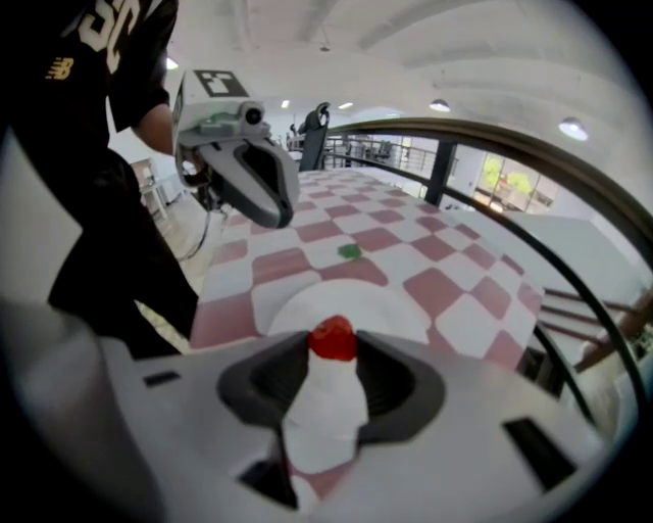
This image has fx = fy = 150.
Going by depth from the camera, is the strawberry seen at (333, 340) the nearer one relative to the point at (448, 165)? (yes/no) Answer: Yes
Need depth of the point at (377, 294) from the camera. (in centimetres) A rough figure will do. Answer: Roughly 17 centimetres
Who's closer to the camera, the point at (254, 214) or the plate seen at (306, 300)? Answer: The point at (254, 214)
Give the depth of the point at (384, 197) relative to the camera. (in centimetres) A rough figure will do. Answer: Roughly 47 centimetres
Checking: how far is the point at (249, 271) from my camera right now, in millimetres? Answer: Roughly 215 millimetres
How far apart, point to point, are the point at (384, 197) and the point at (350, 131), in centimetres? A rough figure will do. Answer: Roughly 72 centimetres
